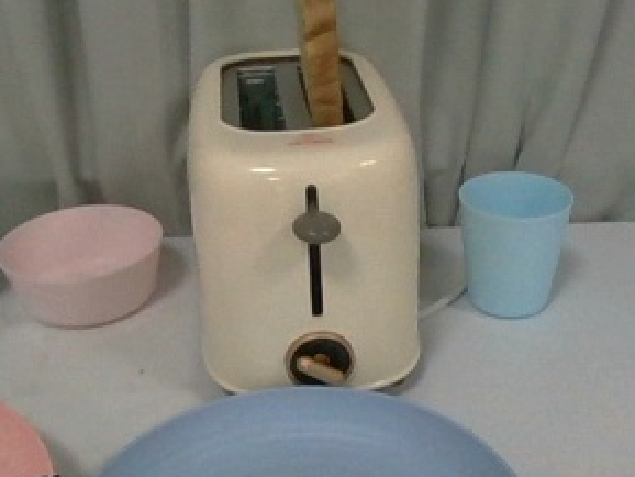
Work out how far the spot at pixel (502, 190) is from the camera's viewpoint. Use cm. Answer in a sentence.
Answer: It's about 64.2 cm away.
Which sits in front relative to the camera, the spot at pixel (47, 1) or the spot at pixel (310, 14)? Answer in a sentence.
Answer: That would be the spot at pixel (310, 14).
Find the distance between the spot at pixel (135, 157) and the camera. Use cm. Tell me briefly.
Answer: 67.9 cm, roughly.
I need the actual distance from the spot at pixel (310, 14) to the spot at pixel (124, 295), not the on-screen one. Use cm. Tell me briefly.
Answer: Straight line: 24.0 cm.
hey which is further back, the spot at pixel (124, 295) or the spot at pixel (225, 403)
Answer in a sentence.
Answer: The spot at pixel (124, 295), it's more distant.
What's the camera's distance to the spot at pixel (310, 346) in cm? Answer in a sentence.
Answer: The depth is 49.5 cm.
